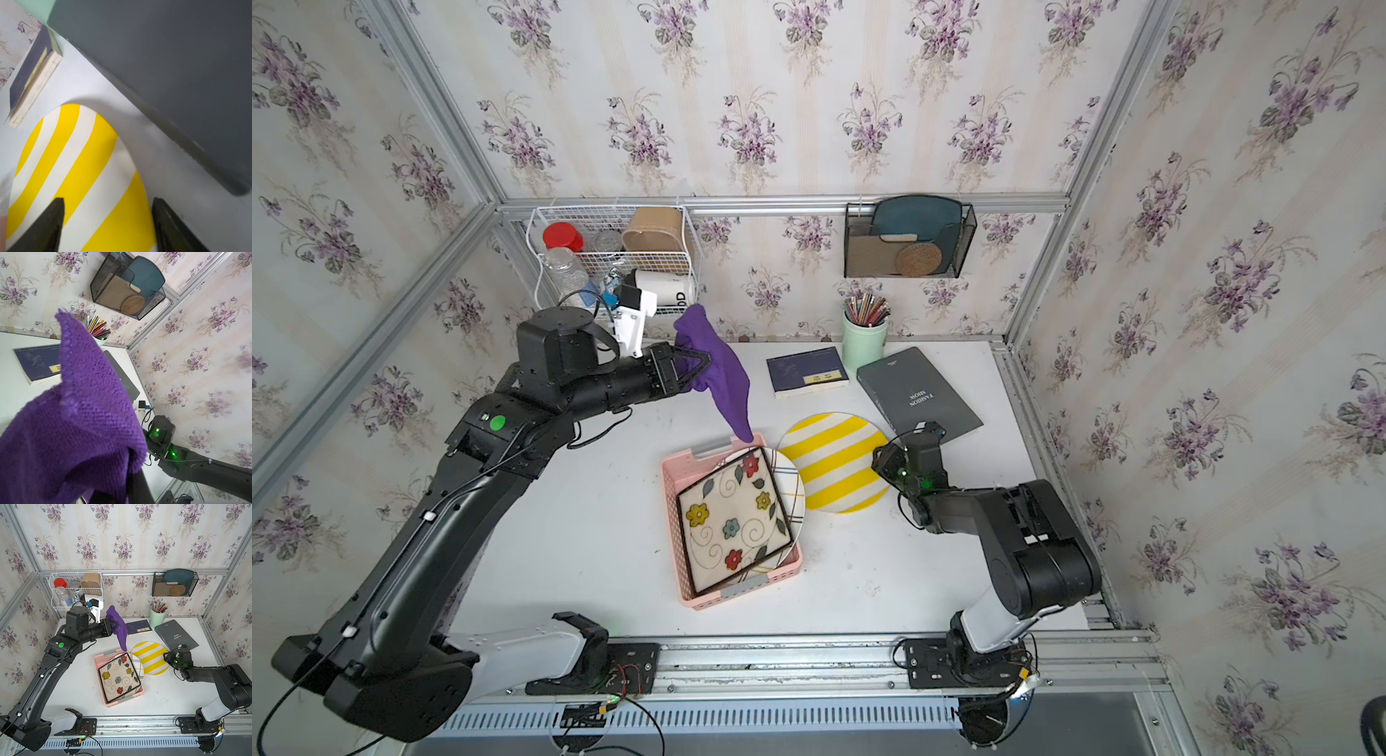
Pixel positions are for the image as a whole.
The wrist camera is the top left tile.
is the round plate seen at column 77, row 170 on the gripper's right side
no
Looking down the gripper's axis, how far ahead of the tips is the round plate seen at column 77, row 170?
57 millimeters along the approach axis.
